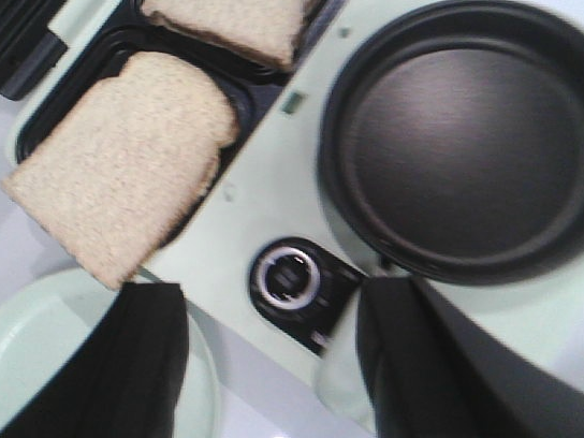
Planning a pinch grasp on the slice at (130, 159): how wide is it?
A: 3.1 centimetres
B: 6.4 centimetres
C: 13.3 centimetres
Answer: C
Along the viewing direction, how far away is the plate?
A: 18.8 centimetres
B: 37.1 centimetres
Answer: B
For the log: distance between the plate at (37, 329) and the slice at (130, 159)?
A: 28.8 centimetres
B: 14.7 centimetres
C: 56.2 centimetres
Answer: B
